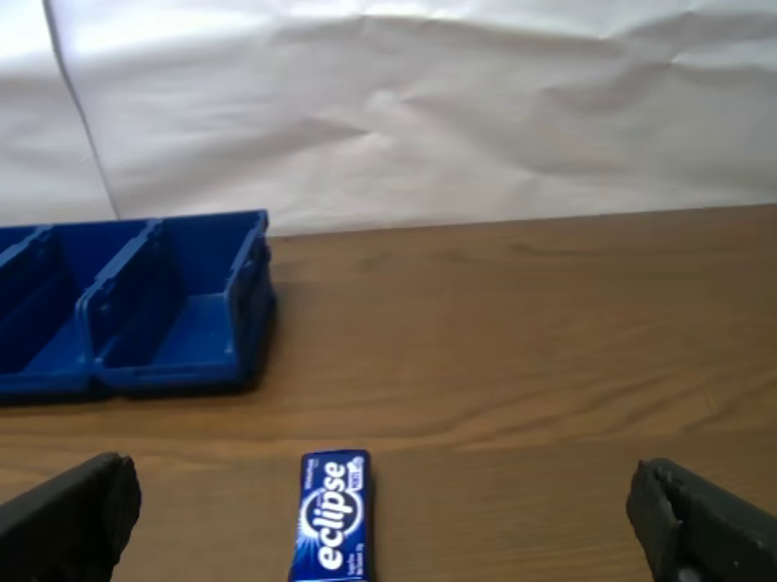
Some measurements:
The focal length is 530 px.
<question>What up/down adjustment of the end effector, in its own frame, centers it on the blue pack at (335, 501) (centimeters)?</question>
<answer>14.5 down</answer>
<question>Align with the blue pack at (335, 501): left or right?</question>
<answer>left</answer>
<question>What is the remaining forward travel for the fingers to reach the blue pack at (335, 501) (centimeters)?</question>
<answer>11.3</answer>
